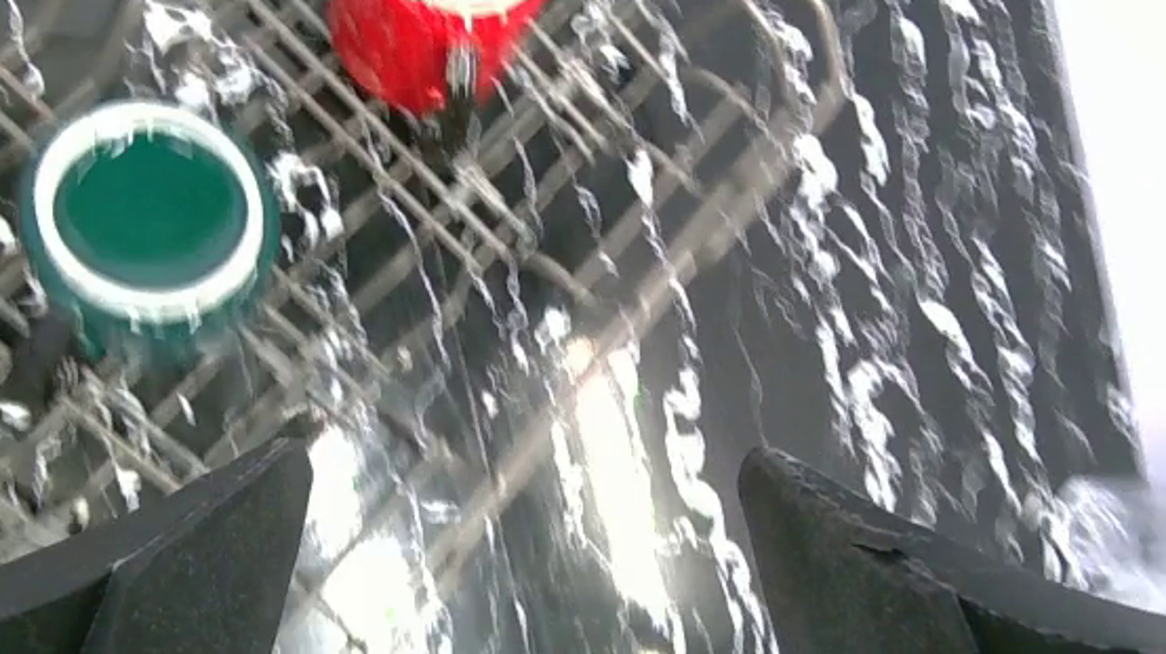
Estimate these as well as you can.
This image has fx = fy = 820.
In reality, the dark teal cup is 8.0 cm wide.
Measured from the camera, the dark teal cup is 27.3 cm away.
